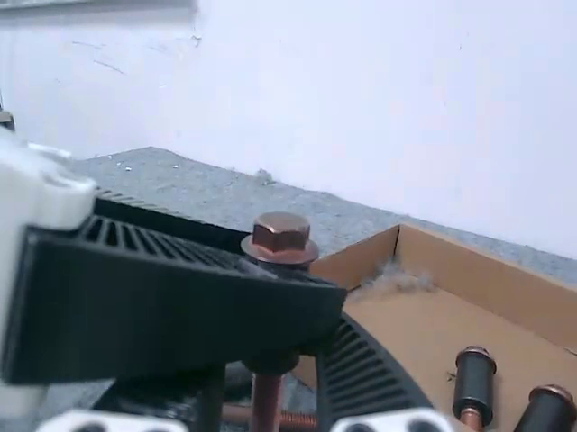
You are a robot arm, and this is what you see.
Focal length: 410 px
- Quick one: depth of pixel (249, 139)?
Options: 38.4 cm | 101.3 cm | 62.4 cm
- 62.4 cm
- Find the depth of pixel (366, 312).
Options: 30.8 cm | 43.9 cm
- 30.8 cm
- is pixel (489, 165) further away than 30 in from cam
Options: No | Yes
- No
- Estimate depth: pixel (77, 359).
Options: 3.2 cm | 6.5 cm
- 6.5 cm
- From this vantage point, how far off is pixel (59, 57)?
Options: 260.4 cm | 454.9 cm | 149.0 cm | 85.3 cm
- 85.3 cm
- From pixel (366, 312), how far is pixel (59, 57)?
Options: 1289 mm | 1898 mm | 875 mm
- 875 mm
